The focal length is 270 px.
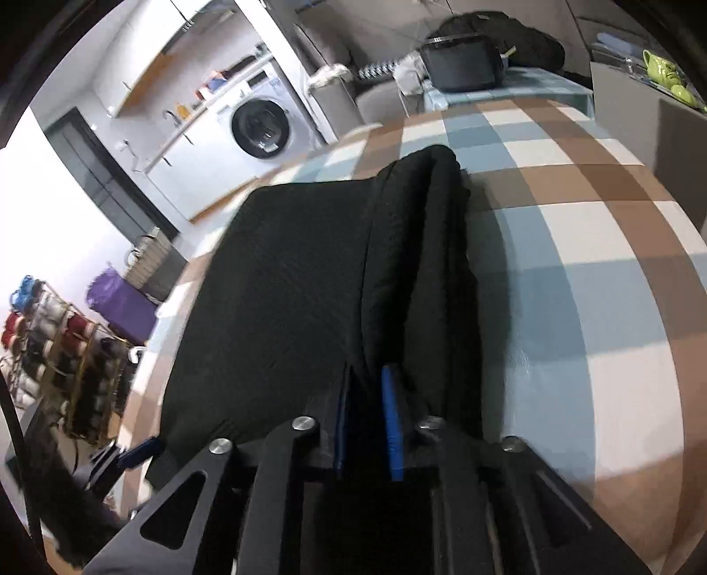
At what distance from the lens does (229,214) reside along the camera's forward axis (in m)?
0.486

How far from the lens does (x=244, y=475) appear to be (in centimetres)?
6.1

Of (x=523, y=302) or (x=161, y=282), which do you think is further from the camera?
(x=161, y=282)

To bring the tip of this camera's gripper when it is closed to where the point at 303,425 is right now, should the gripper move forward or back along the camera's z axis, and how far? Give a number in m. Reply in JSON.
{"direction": "back", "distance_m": 0.055}

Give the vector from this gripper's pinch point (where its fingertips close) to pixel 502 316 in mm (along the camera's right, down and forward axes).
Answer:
(83, -29, 17)

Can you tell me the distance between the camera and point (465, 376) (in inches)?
4.71

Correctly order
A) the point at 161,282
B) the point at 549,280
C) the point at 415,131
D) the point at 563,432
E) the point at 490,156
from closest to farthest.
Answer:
the point at 563,432 → the point at 549,280 → the point at 490,156 → the point at 415,131 → the point at 161,282

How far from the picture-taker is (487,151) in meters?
0.254

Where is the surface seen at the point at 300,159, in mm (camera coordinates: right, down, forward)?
(-129, -301, 494)

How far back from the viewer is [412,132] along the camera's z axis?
360 millimetres

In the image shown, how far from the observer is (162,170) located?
2.089 metres

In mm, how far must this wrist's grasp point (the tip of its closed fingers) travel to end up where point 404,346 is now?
25

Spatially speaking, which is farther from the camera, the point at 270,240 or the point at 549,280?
the point at 270,240

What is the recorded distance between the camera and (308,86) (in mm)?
1240

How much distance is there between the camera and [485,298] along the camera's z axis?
158mm

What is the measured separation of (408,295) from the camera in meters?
0.140

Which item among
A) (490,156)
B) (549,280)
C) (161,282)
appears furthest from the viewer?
(161,282)

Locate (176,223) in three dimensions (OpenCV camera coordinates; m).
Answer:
(-2.271, -0.979, 2.605)

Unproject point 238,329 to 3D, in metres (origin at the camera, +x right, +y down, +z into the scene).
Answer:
(-0.105, 0.022, 0.212)

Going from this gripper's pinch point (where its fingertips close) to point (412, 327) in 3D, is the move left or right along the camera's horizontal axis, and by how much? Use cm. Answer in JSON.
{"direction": "right", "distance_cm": 2.4}

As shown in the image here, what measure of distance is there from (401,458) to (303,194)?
0.290 metres

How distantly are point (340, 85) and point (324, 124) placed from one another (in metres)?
0.423

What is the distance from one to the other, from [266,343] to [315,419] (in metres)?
0.125

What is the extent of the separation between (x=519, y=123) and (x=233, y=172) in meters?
2.530

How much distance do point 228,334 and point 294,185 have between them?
0.205 m

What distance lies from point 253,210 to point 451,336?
298mm

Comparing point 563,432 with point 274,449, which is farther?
point 563,432
